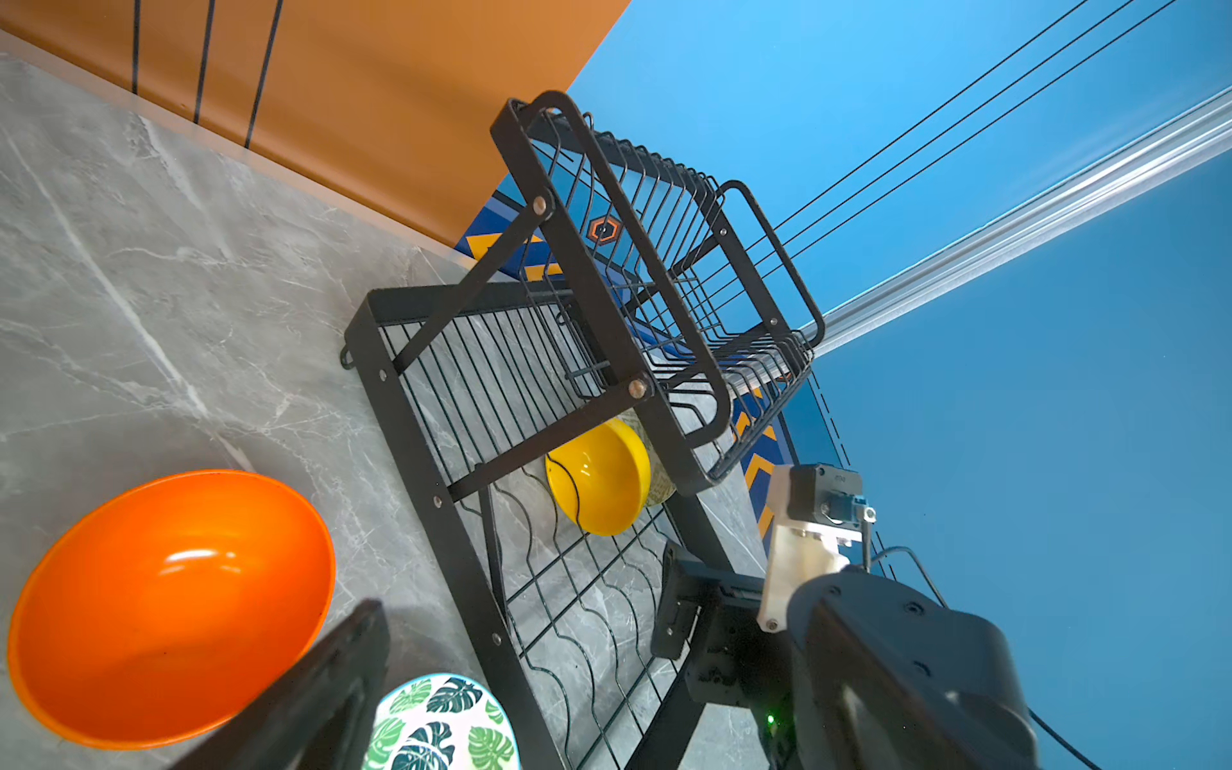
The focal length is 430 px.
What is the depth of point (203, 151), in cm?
34.6
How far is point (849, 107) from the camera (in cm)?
45.0
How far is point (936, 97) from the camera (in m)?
0.453
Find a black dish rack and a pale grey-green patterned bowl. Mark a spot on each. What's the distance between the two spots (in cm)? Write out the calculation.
Black dish rack: pixel (498, 367), depth: about 46.6 cm
Pale grey-green patterned bowl: pixel (443, 723), depth: about 28.3 cm
Gap in the image plane: about 22.4 cm
Depth gap = 46.6 - 28.3 = 18.3 cm
Straight-line distance = sqrt(gap in the image plane^2 + depth gap^2) = sqrt(22.4^2 + 18.3^2) = 28.9 cm
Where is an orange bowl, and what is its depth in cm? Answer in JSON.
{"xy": [173, 602], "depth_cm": 23.1}
